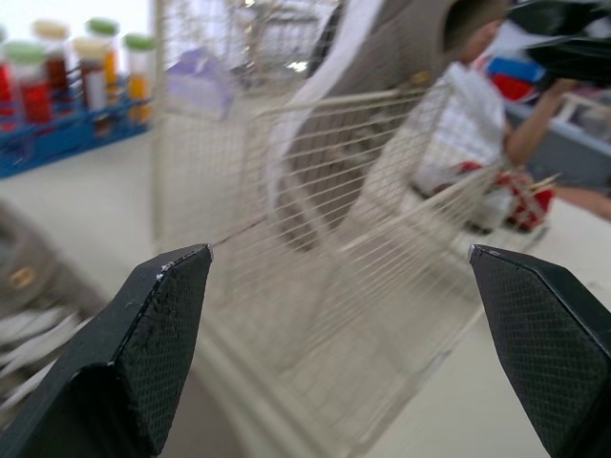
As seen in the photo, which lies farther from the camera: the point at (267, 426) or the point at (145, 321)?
The point at (267, 426)
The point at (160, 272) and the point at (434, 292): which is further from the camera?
The point at (434, 292)
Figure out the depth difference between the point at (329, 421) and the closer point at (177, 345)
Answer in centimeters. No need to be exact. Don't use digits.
Eighteen centimetres
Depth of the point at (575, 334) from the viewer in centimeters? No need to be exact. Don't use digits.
Six centimetres
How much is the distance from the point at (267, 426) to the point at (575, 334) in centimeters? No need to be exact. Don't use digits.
Twenty-three centimetres
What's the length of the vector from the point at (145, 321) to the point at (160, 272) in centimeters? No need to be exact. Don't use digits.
One centimetre
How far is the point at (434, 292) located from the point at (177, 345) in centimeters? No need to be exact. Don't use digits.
Thirty-four centimetres
